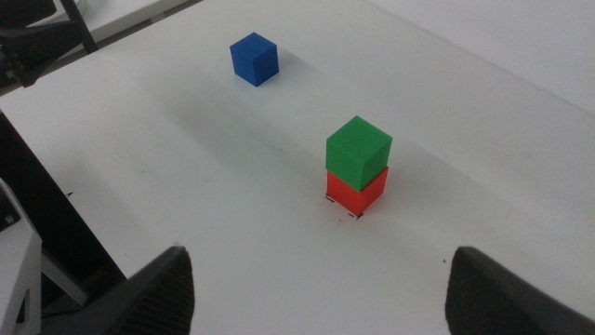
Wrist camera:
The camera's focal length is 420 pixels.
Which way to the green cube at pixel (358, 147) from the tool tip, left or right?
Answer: right
